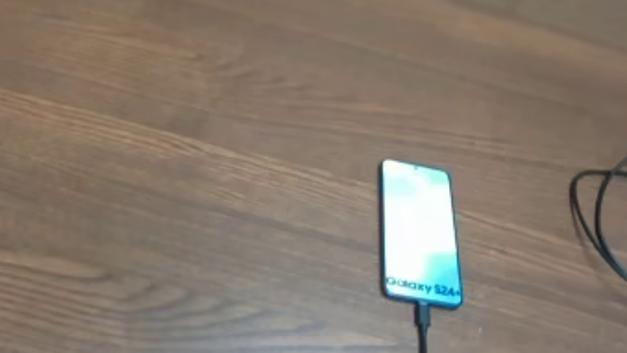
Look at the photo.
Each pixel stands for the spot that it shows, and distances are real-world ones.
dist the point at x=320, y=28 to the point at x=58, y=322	473 mm.
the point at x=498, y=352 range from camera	538 mm.
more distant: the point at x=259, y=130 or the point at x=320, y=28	The point at x=320, y=28.
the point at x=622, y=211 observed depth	697 mm.
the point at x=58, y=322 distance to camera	443 mm.
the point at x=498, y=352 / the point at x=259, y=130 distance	310 mm.
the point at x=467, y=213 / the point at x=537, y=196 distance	98 mm.
